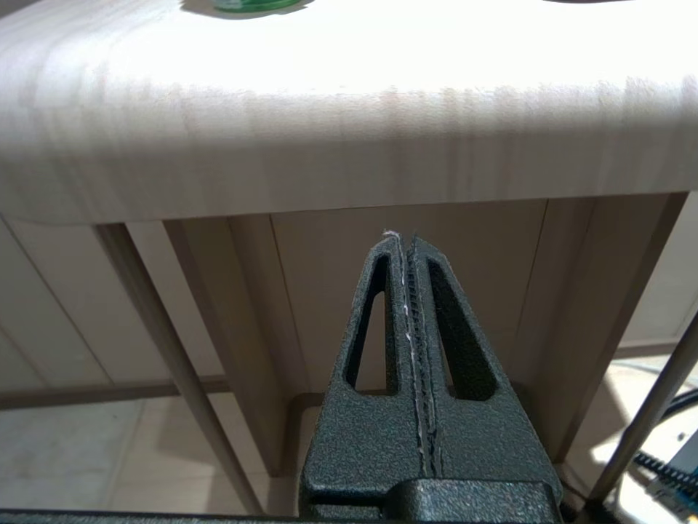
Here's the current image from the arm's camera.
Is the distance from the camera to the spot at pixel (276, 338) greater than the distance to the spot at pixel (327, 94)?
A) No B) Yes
B) Yes
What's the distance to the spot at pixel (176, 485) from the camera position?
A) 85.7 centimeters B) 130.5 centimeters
A) 85.7 centimeters
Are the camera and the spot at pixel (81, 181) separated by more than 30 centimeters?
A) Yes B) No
B) No
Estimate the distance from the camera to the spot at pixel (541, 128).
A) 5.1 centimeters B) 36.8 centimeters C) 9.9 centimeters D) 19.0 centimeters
D) 19.0 centimeters
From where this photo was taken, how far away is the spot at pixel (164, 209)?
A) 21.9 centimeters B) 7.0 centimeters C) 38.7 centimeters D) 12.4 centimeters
A) 21.9 centimeters
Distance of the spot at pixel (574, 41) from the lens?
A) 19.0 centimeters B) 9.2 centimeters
A) 19.0 centimeters
